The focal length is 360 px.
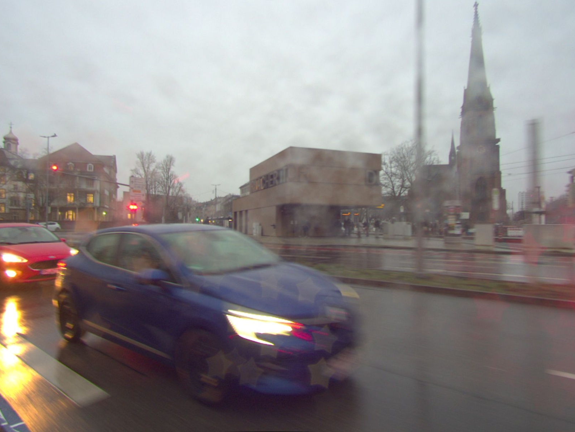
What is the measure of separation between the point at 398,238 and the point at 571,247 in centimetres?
1436

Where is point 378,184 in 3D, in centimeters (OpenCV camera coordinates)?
(830, -279, 3307)

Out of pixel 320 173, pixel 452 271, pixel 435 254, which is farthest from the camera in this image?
pixel 320 173

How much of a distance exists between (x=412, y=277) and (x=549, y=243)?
41.6ft

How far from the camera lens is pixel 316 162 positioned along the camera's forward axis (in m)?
30.8

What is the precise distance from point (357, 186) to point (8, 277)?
91.7 ft

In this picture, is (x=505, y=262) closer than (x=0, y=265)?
No

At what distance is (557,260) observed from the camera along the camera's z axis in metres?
17.1

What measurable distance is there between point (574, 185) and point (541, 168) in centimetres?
1788

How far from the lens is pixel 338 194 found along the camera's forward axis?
103 feet

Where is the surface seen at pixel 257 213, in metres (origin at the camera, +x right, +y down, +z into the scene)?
(-3.27, -0.28, 38.77)

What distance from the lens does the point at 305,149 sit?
3044 centimetres

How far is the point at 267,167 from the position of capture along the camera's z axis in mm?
35610

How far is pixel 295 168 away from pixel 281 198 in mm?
3092

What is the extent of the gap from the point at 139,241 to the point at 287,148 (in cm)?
2729

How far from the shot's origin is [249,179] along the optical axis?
137ft

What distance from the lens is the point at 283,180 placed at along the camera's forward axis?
31.2 metres

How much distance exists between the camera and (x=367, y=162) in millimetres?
32641

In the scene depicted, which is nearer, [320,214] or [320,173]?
[320,173]

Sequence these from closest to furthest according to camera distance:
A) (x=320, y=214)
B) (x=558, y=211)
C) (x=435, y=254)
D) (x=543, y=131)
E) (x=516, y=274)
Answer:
(x=558, y=211) → (x=543, y=131) → (x=516, y=274) → (x=435, y=254) → (x=320, y=214)

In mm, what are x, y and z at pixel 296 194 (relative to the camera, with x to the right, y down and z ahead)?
(703, -1732, 30020)

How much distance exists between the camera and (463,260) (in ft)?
44.8
